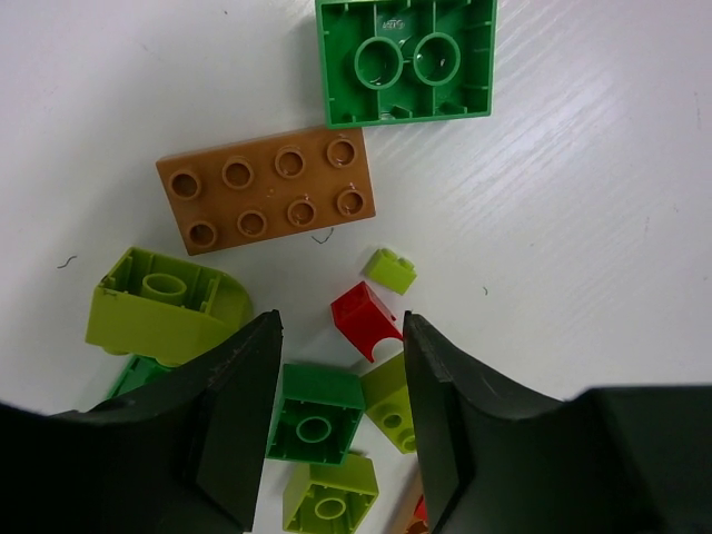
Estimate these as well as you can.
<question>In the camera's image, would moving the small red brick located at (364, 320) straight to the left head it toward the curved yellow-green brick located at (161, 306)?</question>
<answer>yes</answer>
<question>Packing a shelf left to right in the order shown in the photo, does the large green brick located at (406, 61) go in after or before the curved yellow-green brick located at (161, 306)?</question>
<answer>after</answer>
